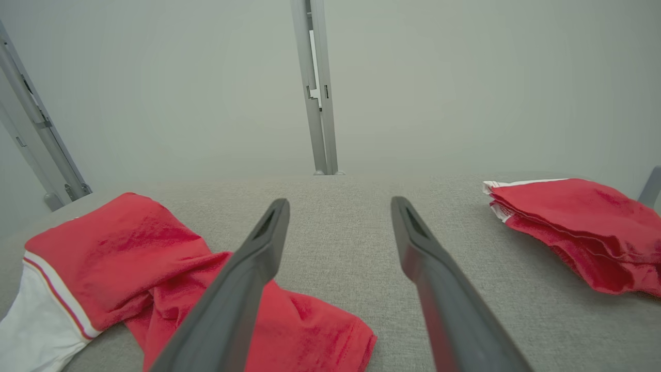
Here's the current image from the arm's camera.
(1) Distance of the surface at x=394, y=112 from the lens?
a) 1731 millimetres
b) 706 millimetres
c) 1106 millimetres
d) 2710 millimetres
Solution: b
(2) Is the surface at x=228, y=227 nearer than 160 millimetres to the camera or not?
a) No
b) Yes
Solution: a
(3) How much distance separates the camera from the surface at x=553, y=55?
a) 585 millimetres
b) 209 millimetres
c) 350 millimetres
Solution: a
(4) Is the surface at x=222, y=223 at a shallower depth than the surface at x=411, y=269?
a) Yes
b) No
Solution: b
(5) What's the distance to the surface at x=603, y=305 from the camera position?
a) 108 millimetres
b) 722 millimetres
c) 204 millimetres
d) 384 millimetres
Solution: c
